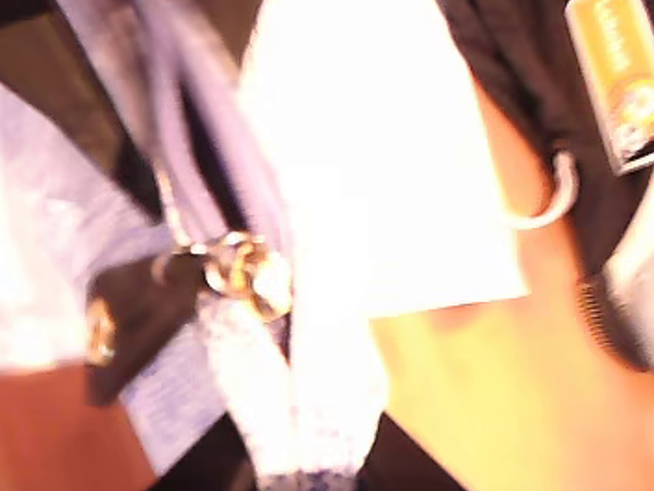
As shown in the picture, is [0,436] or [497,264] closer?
[0,436]

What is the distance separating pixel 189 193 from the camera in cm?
12.9

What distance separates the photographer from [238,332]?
113 mm

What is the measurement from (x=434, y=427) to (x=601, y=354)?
0.332 feet

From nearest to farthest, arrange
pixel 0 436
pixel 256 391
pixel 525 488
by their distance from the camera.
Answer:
pixel 256 391
pixel 0 436
pixel 525 488

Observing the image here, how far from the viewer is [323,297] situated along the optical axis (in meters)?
0.115

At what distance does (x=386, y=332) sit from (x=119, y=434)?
0.126 metres

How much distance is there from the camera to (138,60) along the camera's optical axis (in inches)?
5.67

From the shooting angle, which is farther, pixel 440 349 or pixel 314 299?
pixel 440 349

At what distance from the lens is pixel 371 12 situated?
42.6 cm

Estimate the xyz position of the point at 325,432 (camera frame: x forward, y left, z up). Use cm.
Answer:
(10.4, 0.0, -2.3)

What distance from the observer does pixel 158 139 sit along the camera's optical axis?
0.137 metres

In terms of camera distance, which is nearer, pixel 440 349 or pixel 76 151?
pixel 76 151

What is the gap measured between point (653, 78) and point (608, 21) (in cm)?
4.0

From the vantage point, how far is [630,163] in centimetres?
44.9

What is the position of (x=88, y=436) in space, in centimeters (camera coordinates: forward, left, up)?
(32.1, 9.2, -7.4)

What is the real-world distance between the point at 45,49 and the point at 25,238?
0.217 metres

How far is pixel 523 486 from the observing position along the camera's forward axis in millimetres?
384

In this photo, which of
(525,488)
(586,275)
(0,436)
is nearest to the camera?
(0,436)

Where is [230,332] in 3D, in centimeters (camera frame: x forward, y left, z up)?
(11.4, 1.3, -1.2)

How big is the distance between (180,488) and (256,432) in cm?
1.4

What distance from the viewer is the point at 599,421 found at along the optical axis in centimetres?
40.9

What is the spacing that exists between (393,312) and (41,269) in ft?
0.509
